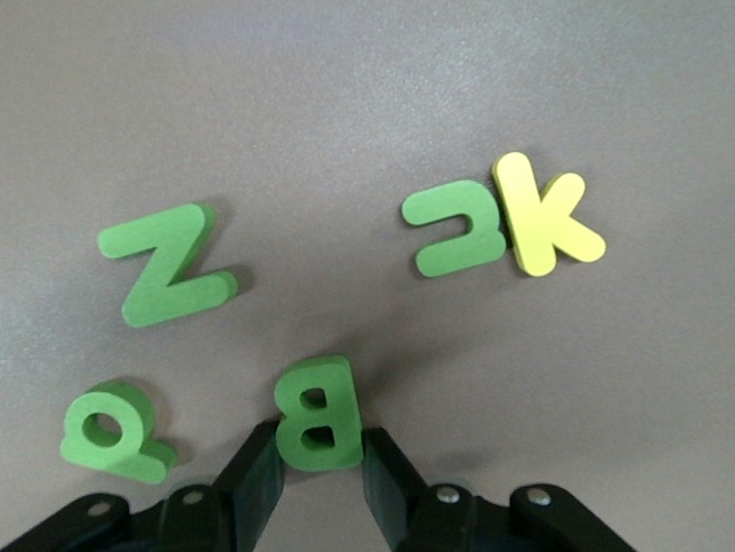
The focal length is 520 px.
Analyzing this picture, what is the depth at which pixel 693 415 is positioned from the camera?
151 mm

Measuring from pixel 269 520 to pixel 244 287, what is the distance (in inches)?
2.86

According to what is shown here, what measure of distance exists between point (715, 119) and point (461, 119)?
68 millimetres

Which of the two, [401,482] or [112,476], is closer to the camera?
[401,482]

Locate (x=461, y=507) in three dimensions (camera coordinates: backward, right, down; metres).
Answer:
(-0.110, 0.020, 0.049)

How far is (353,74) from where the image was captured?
0.452 ft

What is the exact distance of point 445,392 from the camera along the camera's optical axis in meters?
0.151

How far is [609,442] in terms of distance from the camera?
153mm

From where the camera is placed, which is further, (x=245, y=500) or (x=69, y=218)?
(x=69, y=218)

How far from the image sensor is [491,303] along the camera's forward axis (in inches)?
5.78

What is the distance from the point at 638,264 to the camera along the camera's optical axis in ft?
0.474

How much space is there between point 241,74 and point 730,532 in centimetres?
19.5

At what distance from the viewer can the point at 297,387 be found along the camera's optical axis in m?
0.145

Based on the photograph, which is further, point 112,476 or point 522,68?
point 112,476

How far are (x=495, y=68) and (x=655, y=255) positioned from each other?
0.068m

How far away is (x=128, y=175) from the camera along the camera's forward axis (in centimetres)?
14.3

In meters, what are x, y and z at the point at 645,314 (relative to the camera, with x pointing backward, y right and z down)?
(-0.146, 0.078, 0.011)

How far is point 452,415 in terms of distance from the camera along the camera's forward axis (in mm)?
152

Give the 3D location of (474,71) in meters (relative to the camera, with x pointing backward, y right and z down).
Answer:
(-0.137, 0.029, -0.055)

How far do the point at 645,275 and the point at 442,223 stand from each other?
59mm
